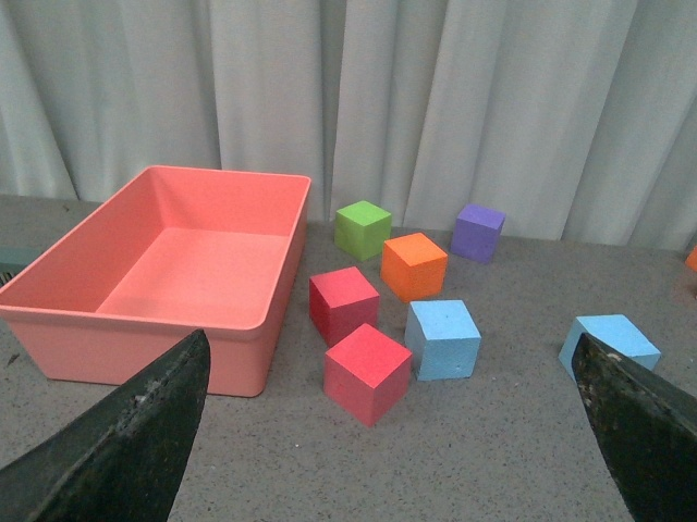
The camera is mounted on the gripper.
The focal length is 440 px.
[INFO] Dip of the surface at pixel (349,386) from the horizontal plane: 88 deg
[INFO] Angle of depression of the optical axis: 33 deg
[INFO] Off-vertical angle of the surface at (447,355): 0 deg
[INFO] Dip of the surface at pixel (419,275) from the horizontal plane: 89 deg
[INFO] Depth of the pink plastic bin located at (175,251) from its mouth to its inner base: 10.1 centimeters
